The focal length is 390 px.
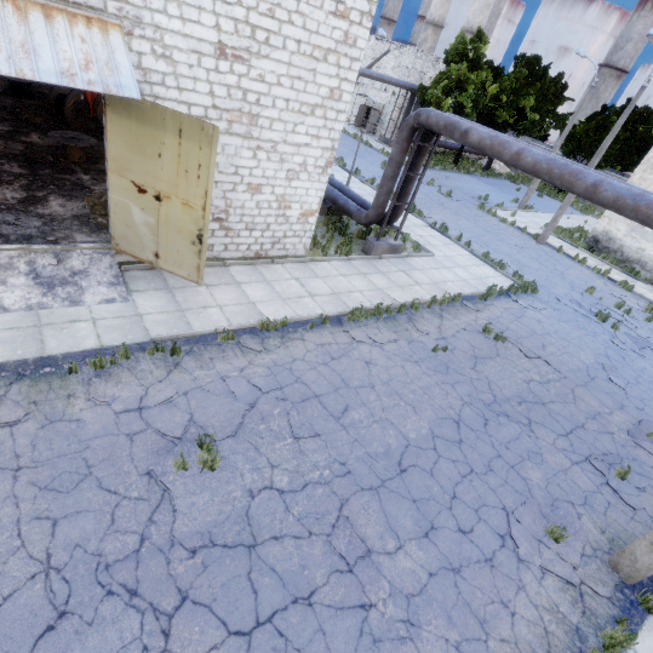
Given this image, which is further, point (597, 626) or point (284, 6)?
point (284, 6)

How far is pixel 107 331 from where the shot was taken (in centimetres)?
840

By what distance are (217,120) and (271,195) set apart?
8.81 ft

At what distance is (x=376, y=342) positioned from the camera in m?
11.0

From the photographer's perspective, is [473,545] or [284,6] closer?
[473,545]

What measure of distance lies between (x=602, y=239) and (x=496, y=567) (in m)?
26.7

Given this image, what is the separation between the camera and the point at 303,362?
9.48 metres

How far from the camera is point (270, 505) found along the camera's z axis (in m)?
6.31

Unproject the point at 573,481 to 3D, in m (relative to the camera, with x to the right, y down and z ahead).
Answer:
(5.57, 3.53, 8.88)

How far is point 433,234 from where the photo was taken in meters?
20.7

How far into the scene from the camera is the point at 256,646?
475 cm

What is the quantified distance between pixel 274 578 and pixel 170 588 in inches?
56.3

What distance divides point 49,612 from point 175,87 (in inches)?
396

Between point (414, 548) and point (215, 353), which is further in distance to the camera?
point (215, 353)

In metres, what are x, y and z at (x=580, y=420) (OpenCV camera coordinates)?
(6.97, 2.63, 10.89)

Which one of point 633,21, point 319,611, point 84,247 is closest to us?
point 319,611

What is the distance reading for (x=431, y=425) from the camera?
9.00m

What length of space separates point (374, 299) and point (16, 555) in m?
10.8

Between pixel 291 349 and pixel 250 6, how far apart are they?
7814mm

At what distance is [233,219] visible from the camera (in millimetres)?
11859

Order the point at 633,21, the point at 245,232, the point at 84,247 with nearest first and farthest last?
the point at 84,247 → the point at 245,232 → the point at 633,21

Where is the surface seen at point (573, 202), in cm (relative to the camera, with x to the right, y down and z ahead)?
(2483, -1235, 4089)

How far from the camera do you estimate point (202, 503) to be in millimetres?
5962
